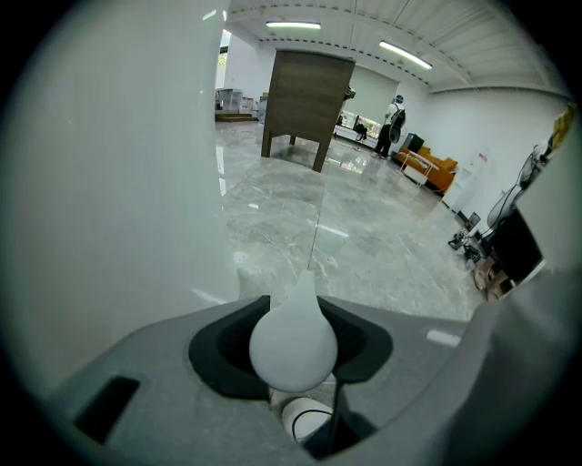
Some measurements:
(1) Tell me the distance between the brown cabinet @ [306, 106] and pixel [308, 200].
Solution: 62.8 cm.
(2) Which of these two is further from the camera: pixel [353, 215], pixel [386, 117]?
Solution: Pixel [386, 117].
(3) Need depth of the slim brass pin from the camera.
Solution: This image doesn't seem to have a slim brass pin in it.
